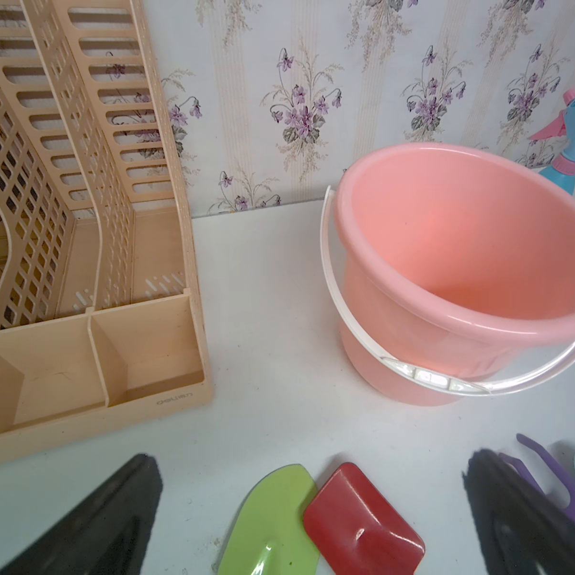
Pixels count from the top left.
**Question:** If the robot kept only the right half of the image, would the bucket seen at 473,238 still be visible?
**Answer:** yes

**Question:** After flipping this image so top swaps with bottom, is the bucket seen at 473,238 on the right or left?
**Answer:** right

